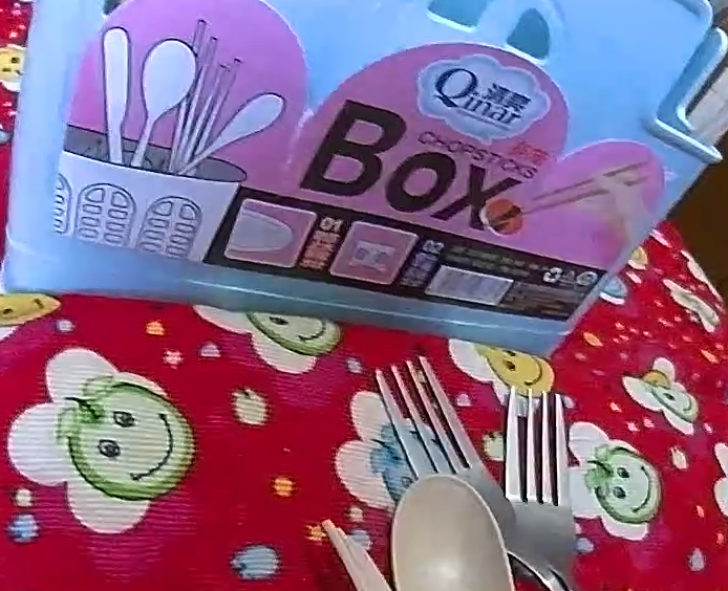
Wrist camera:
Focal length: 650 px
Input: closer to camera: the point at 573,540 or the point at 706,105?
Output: The point at 573,540 is closer.
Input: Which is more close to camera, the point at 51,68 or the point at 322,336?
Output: The point at 51,68, it seems.
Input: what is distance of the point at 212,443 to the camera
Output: 5.3 inches.
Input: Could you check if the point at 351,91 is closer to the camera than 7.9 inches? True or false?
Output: True
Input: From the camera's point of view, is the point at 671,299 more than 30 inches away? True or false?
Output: False
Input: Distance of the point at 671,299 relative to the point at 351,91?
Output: It comes to 10.6 inches.
